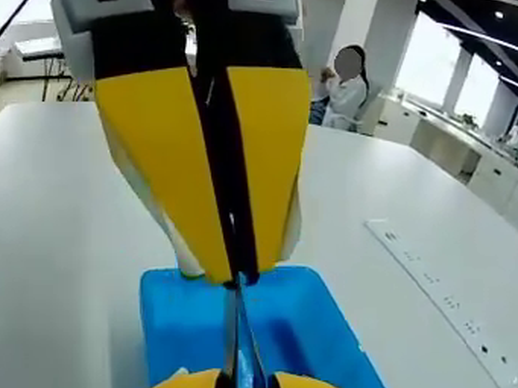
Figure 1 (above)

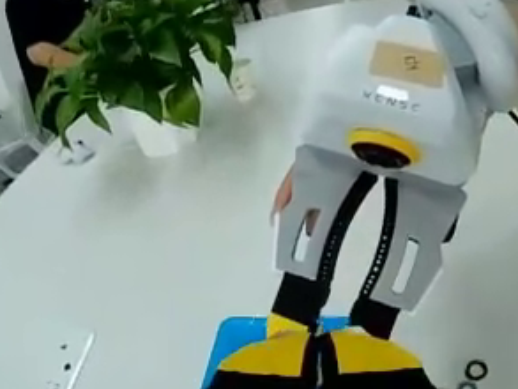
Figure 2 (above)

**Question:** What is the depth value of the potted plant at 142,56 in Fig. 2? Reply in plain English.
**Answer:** The potted plant at 142,56 in Fig. 2 sits about 511 mm away.

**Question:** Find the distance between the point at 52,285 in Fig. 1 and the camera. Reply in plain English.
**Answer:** 203 mm or so.

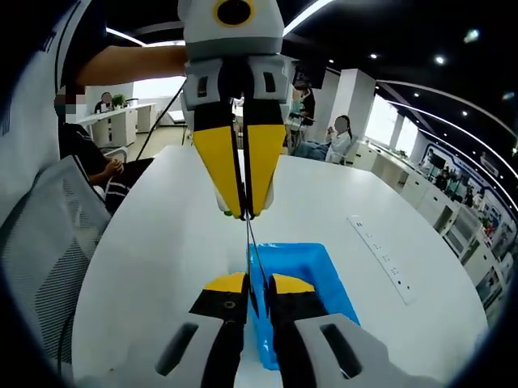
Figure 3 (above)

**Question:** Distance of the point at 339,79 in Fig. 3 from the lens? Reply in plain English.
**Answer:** Around 3417 mm.

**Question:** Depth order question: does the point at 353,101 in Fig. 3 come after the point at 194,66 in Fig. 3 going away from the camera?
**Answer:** yes

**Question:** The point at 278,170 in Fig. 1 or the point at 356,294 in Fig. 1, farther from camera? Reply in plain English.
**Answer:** The point at 356,294 in Fig. 1, by depth.

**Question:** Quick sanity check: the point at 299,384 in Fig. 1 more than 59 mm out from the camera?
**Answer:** yes

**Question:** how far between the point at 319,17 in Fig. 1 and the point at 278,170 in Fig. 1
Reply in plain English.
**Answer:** Approximately 4719 mm.

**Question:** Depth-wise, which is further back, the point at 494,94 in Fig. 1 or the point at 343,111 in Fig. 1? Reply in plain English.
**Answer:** The point at 494,94 in Fig. 1, it's more distant.

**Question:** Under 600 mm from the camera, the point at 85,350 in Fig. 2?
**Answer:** yes

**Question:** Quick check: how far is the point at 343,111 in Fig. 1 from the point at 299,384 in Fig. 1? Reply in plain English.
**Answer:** That's roughly 2275 mm.

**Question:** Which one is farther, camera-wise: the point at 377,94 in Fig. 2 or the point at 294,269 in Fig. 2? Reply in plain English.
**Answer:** The point at 294,269 in Fig. 2 is further away.

